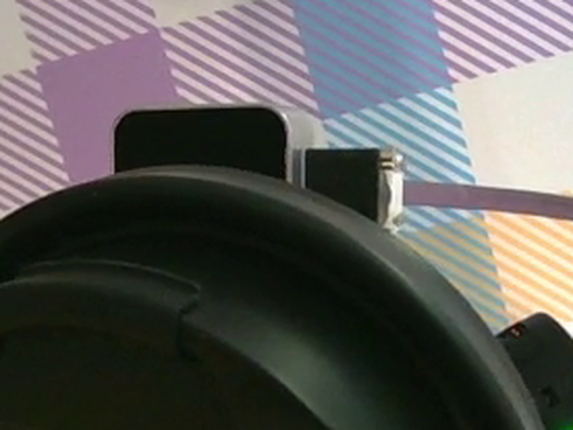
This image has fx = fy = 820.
Q: Depth comparison between the black lid at (204, 381) and the point at (316, 32): which is farther? Answer in JSON.
A: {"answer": "point at (316, 32)"}
Q: Depth comparison between the point at (260, 63) and the point at (331, 219): which is farther? Answer in JSON.
A: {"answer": "point at (260, 63)"}
Q: Depth comparison between the point at (21, 242) and the point at (189, 67): which is farther? Answer in JSON.
A: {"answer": "point at (189, 67)"}
Q: Depth comparison between the point at (395, 17) and the point at (11, 244): which is farther? Answer in JSON.
A: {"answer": "point at (395, 17)"}
Q: How much is the distance from the point at (11, 244) to the black lid at (204, 381) (mm)? Answer in JSON.
A: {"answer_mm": 32}
